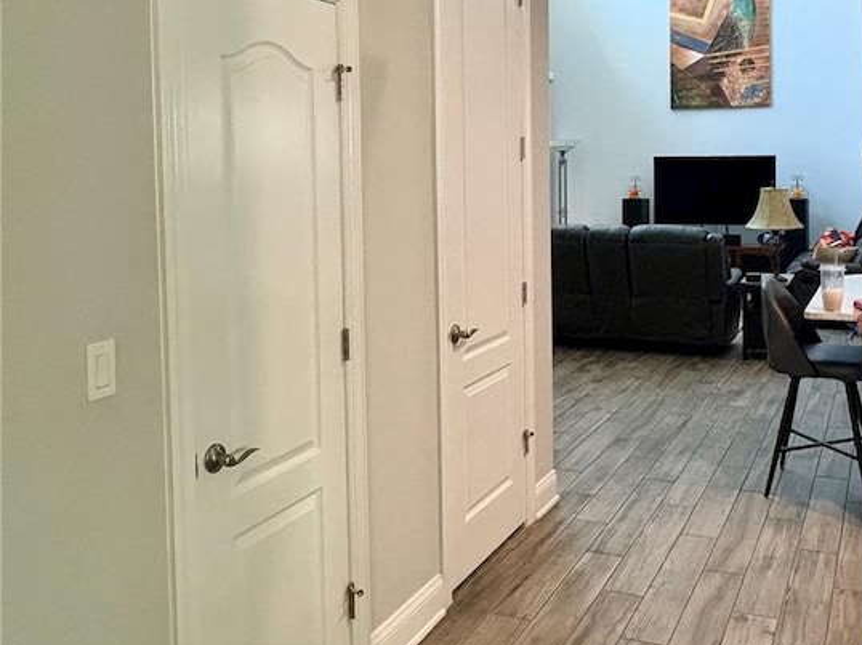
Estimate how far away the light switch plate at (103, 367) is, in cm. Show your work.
Endpoints: (100, 341), (101, 401)
True span ≈ 11.4 cm
Span in the image = sqrt((101 - 100)^2 + (401 - 341)^2) = 60 px
Focal length ≈ 920 px
Distance = focal length * true span / span in the image = 920 * 11.4 / 60 = 174.8 cm
